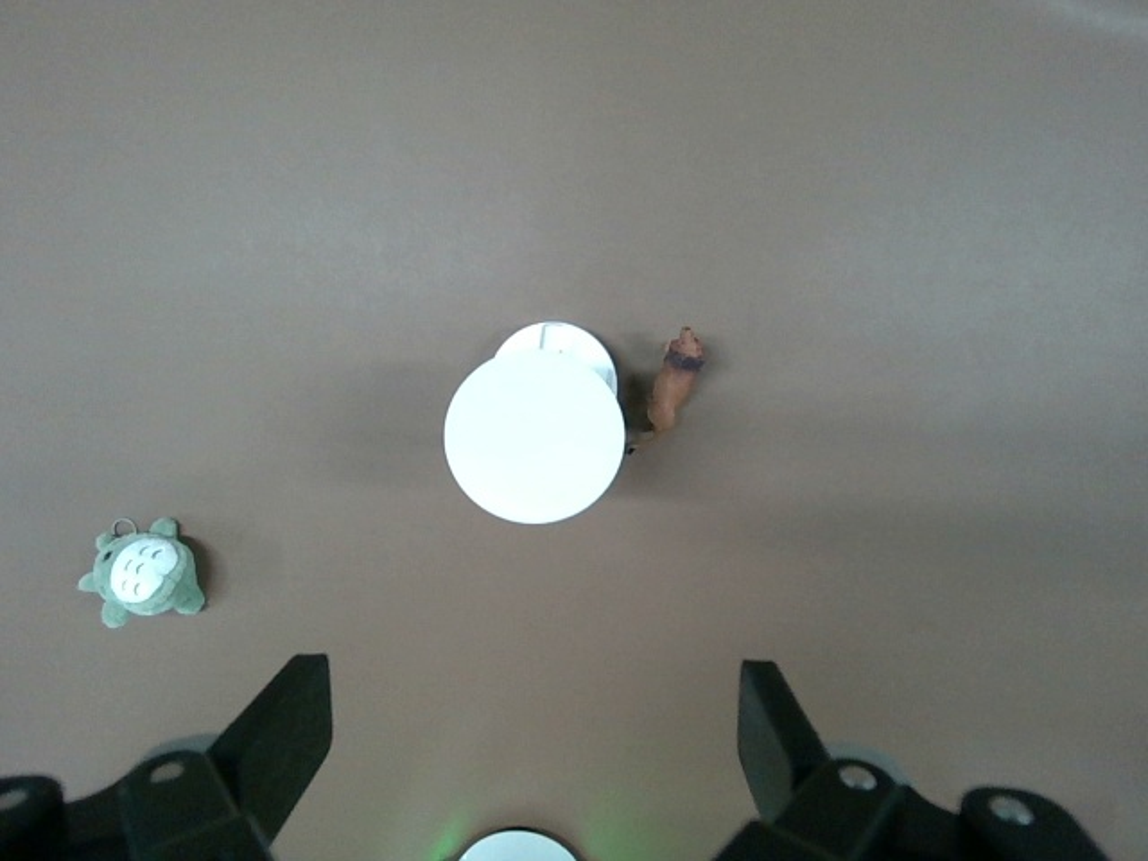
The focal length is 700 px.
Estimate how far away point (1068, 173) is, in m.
0.62
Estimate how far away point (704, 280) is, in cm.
64.1
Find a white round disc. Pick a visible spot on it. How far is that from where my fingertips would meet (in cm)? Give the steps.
Where the fingertips would meet: pixel (535, 701), depth ≈ 16.4 cm
White round disc: pixel (535, 429), depth ≈ 44.6 cm
Ahead = object depth − fingertip depth = 44.6 − 16.4 = 28.2 cm
Right of the fingertips ≈ -1.8 cm
Down from the fingertips ≈ -6.8 cm
Straight-line distance = √(ahead² + right² + down²) = √(28.2² + (-1.8)² + (-6.8)²) = 29.1 cm
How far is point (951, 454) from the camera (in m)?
0.66
